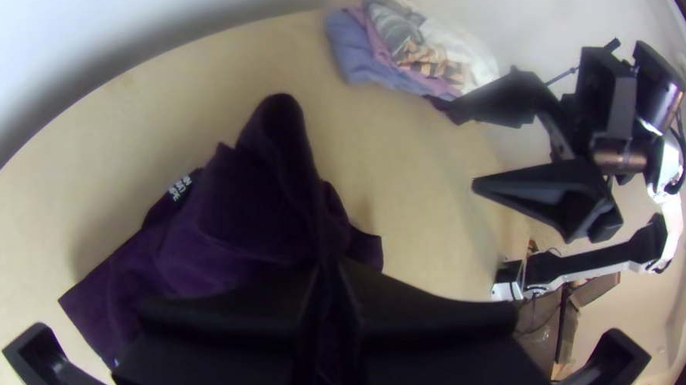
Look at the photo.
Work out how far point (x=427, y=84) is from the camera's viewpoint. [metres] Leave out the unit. 0.439
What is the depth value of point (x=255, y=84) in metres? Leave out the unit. 0.313
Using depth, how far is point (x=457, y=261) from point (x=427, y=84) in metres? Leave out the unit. 0.319
